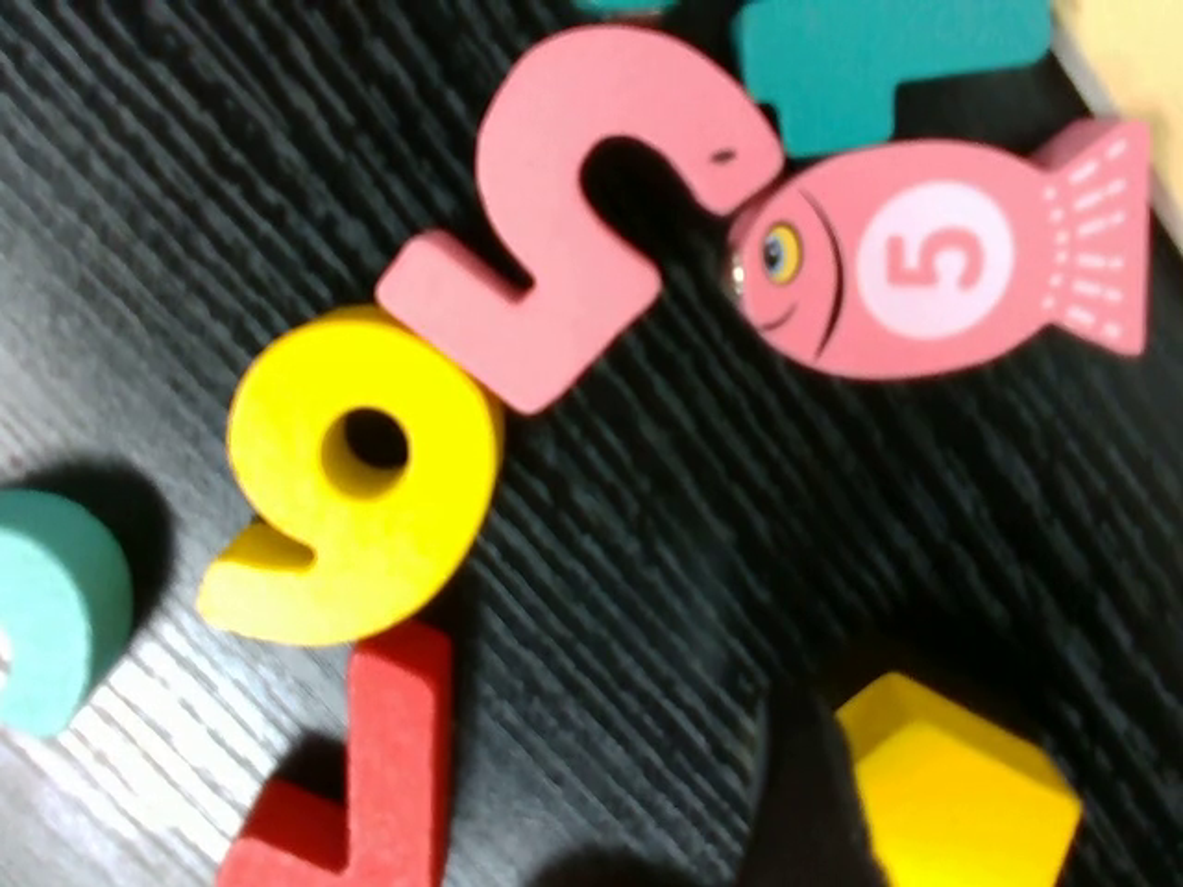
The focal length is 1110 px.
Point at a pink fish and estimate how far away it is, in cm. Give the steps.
Pixel: (910, 259)
Endpoints: (732, 277), (1149, 233)
Apparent span = √((1149 - 732)² + (277 - 233)²) = 419 px
Physical span ≈ 3.8 cm
Distance = focal length · physical span / apparent span = 1110 · 3.8 / 419 = 10.1 cm
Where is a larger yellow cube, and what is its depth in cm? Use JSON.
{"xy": [967, 804], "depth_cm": 12.4}
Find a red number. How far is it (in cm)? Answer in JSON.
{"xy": [963, 241], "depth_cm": 10.3}
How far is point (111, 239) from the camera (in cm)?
12.1
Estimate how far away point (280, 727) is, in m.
0.137
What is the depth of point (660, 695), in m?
0.136
